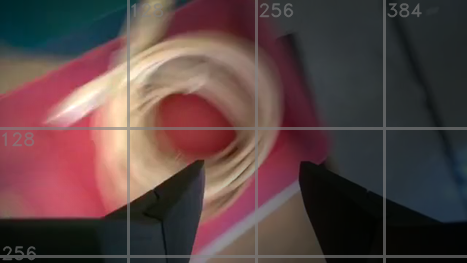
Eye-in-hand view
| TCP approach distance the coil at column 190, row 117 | 13 cm |
